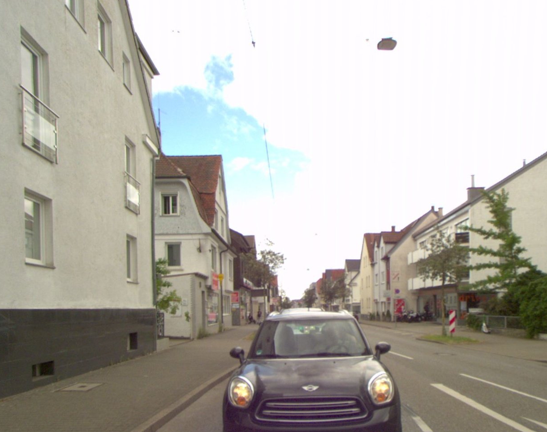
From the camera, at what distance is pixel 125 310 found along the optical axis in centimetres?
1188

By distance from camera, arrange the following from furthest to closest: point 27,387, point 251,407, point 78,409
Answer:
point 27,387 → point 78,409 → point 251,407

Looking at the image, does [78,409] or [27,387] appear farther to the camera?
[27,387]

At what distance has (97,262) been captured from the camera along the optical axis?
1051 cm

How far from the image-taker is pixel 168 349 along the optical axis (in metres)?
15.7

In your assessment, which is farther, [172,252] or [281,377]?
[172,252]

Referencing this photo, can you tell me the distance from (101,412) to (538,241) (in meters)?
32.2

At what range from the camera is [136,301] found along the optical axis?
1279 centimetres

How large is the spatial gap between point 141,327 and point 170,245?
11699 millimetres

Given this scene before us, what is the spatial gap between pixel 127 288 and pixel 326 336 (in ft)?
28.1

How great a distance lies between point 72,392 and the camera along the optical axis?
7699 mm

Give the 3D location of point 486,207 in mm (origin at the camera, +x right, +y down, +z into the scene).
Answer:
(15821, -515, 30175)

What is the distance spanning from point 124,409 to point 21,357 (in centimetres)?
227

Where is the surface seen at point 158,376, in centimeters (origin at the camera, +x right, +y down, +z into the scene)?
(-284, 395, 965)

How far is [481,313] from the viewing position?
2366cm

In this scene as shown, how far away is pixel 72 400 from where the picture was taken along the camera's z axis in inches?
277

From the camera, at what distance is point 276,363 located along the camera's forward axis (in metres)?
5.44

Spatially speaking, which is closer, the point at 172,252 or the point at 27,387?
the point at 27,387

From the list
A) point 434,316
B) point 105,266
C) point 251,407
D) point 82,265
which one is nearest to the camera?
point 251,407

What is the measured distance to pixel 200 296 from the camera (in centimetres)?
2182

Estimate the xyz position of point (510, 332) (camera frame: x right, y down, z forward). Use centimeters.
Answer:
(1191, 575, 1899)

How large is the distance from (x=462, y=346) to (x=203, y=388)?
40.8 feet

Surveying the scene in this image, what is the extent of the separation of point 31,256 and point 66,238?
83 centimetres
